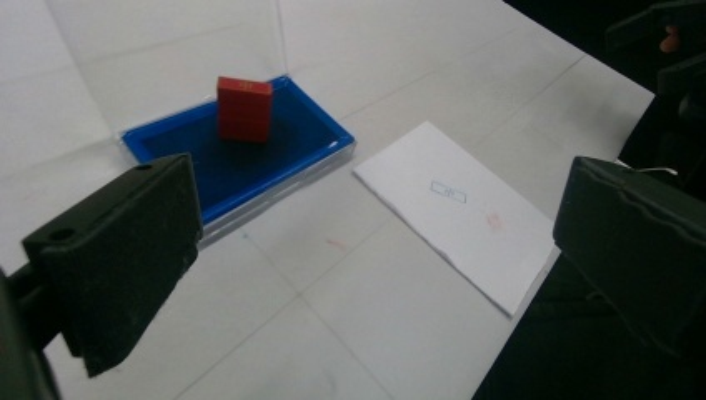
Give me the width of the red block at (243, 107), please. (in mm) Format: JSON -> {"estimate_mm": 32}
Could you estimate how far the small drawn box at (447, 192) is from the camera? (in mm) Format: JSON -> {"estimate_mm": 288}
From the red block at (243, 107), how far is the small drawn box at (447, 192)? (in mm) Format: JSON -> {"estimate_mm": 164}
